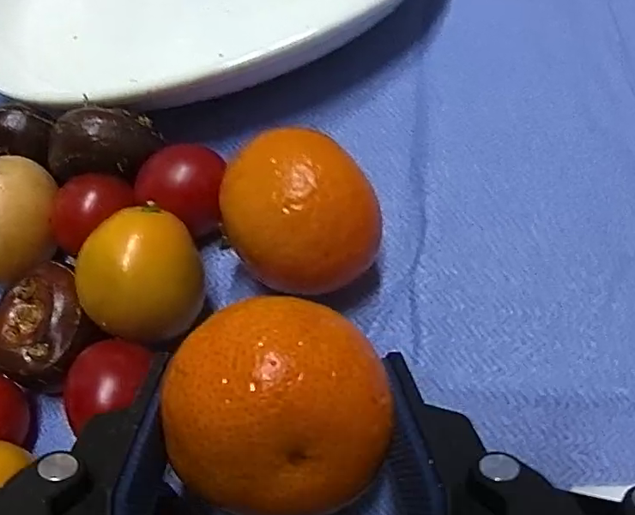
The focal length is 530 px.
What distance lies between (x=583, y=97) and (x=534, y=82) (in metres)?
0.020

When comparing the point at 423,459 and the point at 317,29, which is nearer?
the point at 423,459

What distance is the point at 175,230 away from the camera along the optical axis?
0.452ft

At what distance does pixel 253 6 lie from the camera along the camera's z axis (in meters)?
0.228

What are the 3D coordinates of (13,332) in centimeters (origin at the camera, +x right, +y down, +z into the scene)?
(-9.2, 2.4, 14.1)

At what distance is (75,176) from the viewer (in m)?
0.162

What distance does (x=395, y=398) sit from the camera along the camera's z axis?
104 millimetres

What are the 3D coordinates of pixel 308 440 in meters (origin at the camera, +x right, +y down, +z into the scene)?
(-0.001, 0.033, 0.092)

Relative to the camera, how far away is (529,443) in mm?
124

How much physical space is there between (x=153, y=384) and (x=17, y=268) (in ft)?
0.287

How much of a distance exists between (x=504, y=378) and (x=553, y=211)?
0.057 m

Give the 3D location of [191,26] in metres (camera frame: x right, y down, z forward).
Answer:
(-0.058, -0.110, 0.227)

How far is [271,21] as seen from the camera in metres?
0.219

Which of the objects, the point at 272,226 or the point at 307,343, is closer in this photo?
the point at 307,343

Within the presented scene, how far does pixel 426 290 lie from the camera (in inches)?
5.87

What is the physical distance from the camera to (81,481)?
0.071 m

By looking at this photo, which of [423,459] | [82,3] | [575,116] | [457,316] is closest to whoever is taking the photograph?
[423,459]

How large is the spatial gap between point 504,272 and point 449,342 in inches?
1.10

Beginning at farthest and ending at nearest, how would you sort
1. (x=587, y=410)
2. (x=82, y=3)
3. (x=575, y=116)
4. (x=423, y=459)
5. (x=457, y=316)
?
(x=82, y=3) → (x=575, y=116) → (x=457, y=316) → (x=587, y=410) → (x=423, y=459)

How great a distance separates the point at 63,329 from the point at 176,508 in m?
0.063

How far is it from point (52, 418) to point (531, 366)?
0.143 m

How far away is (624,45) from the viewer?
0.619ft

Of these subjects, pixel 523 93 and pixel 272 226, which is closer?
pixel 272 226
